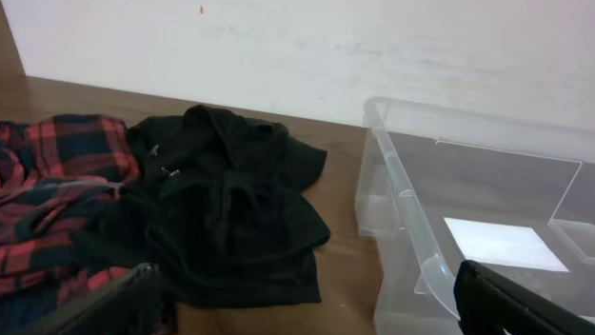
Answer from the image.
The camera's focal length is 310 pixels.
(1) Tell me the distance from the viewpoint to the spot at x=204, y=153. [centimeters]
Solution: Approximately 32.9 cm
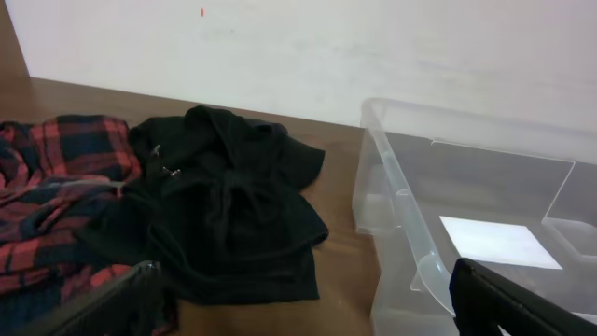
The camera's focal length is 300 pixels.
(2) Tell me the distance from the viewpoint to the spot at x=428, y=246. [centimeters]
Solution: Approximately 16.1 cm
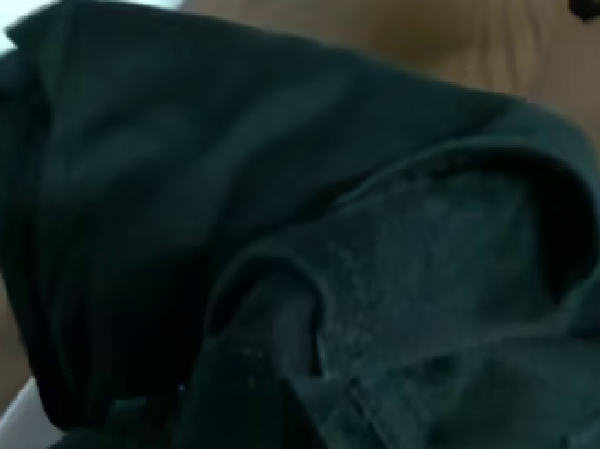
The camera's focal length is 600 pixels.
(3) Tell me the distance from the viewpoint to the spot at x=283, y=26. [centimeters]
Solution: Approximately 60.0 cm
